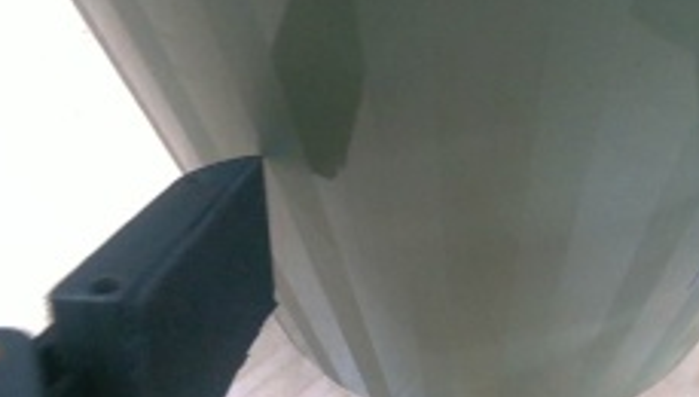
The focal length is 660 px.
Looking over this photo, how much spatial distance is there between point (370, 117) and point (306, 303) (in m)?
0.073

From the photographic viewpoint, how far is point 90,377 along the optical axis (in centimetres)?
7.1

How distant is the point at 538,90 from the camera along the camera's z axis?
0.083 meters

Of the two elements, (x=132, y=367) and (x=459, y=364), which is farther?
(x=459, y=364)

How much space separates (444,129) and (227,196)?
30 mm

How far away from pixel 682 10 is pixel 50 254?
8.57 inches

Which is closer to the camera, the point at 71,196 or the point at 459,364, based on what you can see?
the point at 459,364

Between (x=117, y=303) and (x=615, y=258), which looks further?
(x=615, y=258)

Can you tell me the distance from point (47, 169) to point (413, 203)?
197 millimetres

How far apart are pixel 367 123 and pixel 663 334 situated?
0.100 meters

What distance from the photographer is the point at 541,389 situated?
158mm

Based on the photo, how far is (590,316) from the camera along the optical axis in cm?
13.0

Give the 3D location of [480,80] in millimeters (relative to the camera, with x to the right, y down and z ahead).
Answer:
(17, -15, 83)

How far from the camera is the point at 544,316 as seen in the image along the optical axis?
5.07 inches

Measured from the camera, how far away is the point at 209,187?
9.0 centimetres

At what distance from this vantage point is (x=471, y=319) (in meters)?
0.131

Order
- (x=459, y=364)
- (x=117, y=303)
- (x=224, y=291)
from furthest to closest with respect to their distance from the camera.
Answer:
1. (x=459, y=364)
2. (x=224, y=291)
3. (x=117, y=303)

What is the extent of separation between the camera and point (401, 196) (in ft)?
0.346

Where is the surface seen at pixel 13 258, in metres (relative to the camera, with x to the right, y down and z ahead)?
(-0.108, 0.019, 0.239)

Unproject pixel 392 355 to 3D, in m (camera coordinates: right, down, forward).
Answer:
(0.010, 0.036, 0.155)

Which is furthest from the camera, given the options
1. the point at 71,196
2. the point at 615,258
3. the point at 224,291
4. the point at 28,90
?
the point at 28,90

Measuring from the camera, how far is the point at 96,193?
0.253 metres

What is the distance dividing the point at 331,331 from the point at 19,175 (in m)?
0.158
